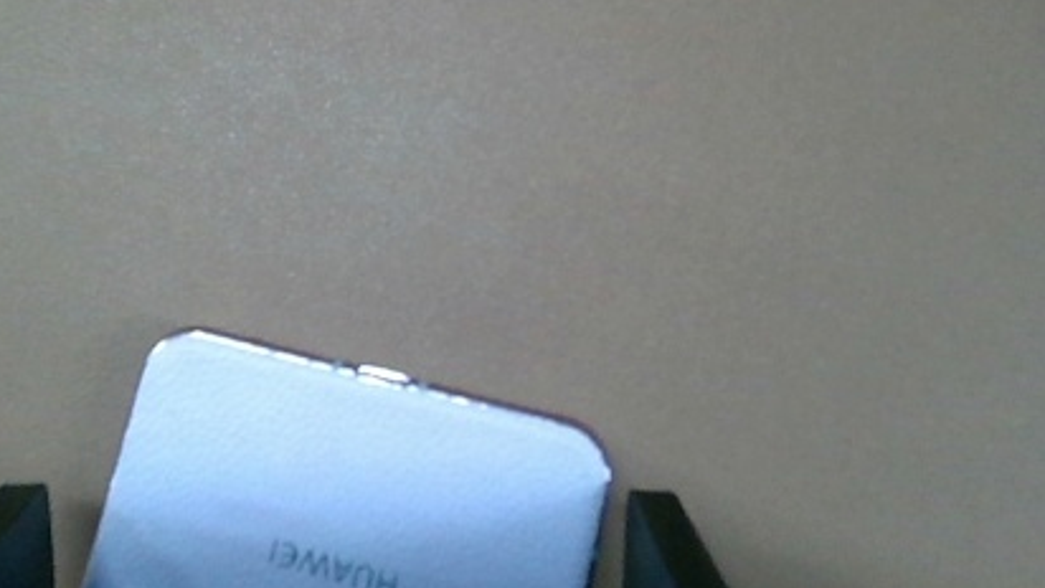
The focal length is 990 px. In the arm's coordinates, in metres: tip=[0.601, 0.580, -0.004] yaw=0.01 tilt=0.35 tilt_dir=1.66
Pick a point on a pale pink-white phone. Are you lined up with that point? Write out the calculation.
Pale pink-white phone: pixel (333, 586)
Spot straight below the gripper: (347, 515)
Gap right in the image ≈ -0.001 m
Gap up in the image ≈ -0.009 m
Image right, in the arm's axes = (cos(yaw), sin(yaw)) = (cos(0.01), sin(0.01)) = (1.000, 0.010)
Image up, in the arm's axes = (-sin(yaw), cos(yaw)) = (-0.010, 1.000)
Move = gap right * image right + gap up * image up = -0.001 * (1.000, 0.010) + (-0.009) * (-0.010, 1.000) = (-0.001, -0.009) m
Goal = tip + move = (0.601, 0.580) + (-0.001, -0.009) = (0.600, 0.571) m
Length of the move = sqrt((-0.001)^2 + (-0.009)^2) = 0.009 m
Lined up (within 0.02 m)? 0.009 < 0.02, so yes
